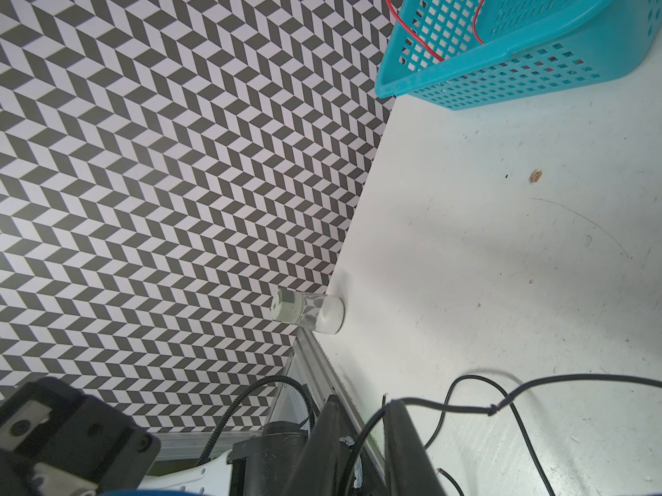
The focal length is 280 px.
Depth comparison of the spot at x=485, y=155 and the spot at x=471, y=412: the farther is the spot at x=485, y=155.
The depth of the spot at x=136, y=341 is 537 mm.
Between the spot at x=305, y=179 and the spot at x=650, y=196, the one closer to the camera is the spot at x=650, y=196.
